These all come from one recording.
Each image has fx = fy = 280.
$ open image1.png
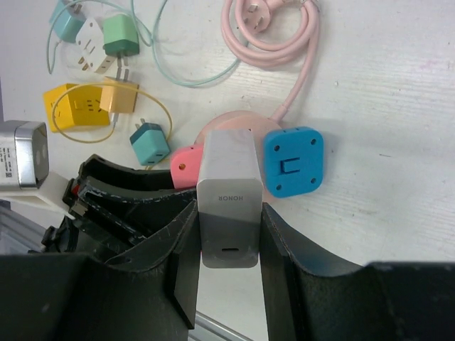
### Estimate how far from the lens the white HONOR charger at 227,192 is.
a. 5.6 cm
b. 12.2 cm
b

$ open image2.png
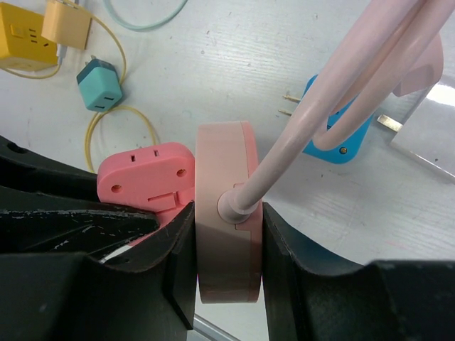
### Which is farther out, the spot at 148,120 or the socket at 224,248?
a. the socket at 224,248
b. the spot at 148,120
b

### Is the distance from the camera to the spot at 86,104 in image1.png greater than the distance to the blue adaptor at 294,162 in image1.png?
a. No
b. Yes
b

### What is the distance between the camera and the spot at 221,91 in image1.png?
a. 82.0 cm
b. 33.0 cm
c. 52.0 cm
b

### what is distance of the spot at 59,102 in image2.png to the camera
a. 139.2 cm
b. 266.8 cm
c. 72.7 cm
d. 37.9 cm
d

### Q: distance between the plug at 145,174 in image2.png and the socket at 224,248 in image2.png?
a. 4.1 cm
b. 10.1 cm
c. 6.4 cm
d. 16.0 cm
c

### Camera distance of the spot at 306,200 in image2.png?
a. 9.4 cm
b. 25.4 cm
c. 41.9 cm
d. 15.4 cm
b

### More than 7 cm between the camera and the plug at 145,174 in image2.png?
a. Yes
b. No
a

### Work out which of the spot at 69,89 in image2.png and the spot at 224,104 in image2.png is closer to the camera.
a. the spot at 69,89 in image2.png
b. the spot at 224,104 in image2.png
b

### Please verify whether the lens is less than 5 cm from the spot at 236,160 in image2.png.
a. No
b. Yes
a

